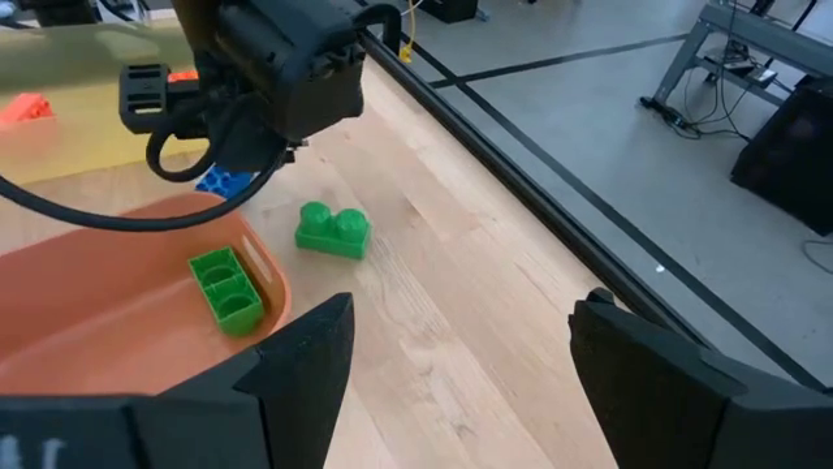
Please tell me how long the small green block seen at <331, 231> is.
0.063 m
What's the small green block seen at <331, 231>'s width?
0.036 m
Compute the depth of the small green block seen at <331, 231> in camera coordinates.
0.380 m
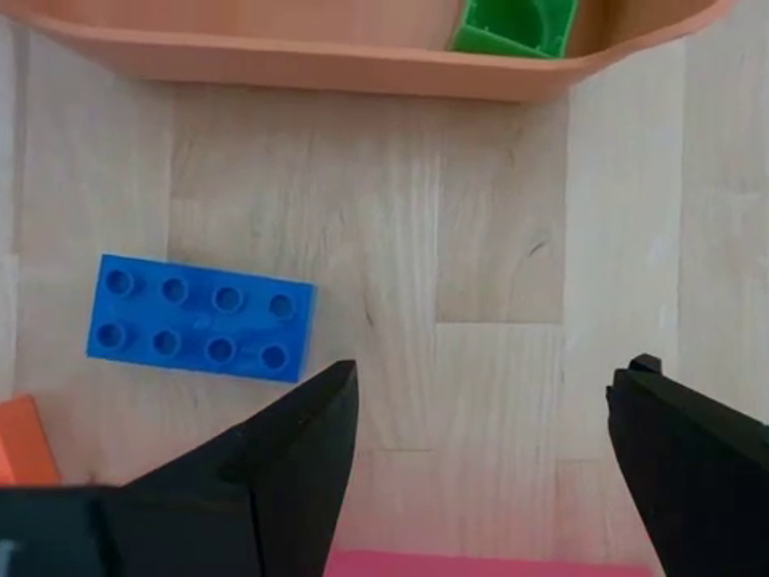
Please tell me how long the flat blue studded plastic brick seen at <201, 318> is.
0.063 m
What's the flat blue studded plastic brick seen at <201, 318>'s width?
0.031 m
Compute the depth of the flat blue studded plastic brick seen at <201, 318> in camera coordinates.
0.155 m
